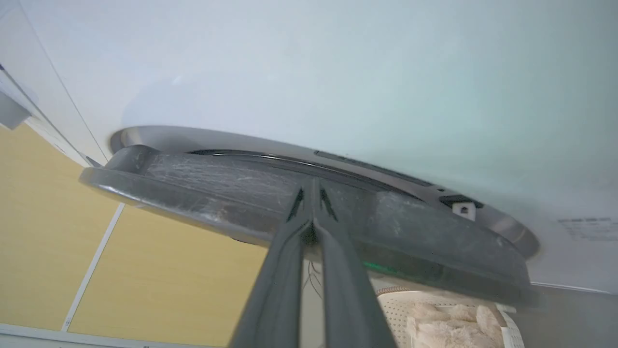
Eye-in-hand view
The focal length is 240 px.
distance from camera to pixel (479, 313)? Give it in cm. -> Roughly 40.2 cm.
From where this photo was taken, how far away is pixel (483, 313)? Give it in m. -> Looks like 0.393 m.
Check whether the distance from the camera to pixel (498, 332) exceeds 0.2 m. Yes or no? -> Yes.
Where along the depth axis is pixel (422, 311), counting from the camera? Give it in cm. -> Roughly 49.0 cm from the viewpoint.
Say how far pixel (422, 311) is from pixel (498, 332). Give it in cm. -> Roughly 14.1 cm in a straight line.
